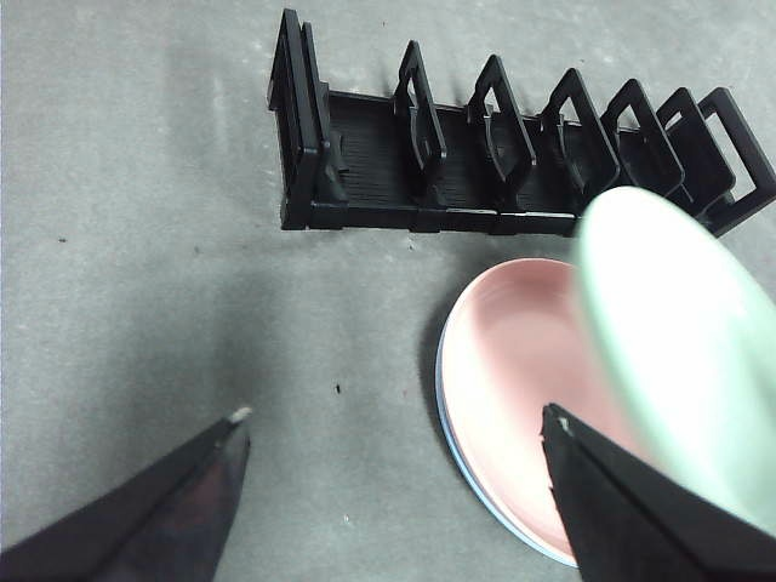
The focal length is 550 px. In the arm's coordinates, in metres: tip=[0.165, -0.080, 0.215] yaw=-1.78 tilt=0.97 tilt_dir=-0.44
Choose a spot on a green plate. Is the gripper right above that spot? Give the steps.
Green plate: pixel (679, 352)
Where the gripper would land: (278, 550)
Offset right in the picture ≈ 0.186 m
Offset up in the picture ≈ 0.090 m
Picture right, in the arm's axes = (cos(yaw), sin(yaw)) = (cos(-1.78), sin(-1.78)) = (-0.208, -0.978)
Picture up, in the arm's axes = (-sin(yaw), cos(yaw)) = (0.978, -0.208)
Move = offset right * picture right + offset up * picture up = 0.186 * (-0.208, -0.978) + 0.090 * (0.978, -0.208) = (0.049, -0.201) m
New position = tip + move = (0.165, -0.080) + (0.049, -0.201) = (0.214, -0.281) m
Distance to move = sqrt(0.049^2 + (-0.201)^2) = 0.207 m
Lined up (within 0.02 m)? 0.207 >= 0.02, so no
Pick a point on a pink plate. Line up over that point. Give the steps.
Pink plate: pixel (509, 388)
Where the gripper would land: (278, 550)
Offset right in the picture ≈ 0.142 m
Offset up in the picture ≈ 0.104 m
Picture right, in the arm's axes = (cos(yaw), sin(yaw)) = (cos(-1.78), sin(-1.78)) = (-0.208, -0.978)
Picture up, in the arm's axes = (-sin(yaw), cos(yaw)) = (0.978, -0.208)
Move = offset right * picture right + offset up * picture up = 0.142 * (-0.208, -0.978) + 0.104 * (0.978, -0.208) = (0.072, -0.161) m
New position = tip + move = (0.165, -0.080) + (0.072, -0.161) = (0.237, -0.241) m
Distance to move = sqrt(0.072^2 + (-0.161)^2) = 0.176 m
Lined up to begin with (within 0.02 m)? 0.176 >= 0.02, so no
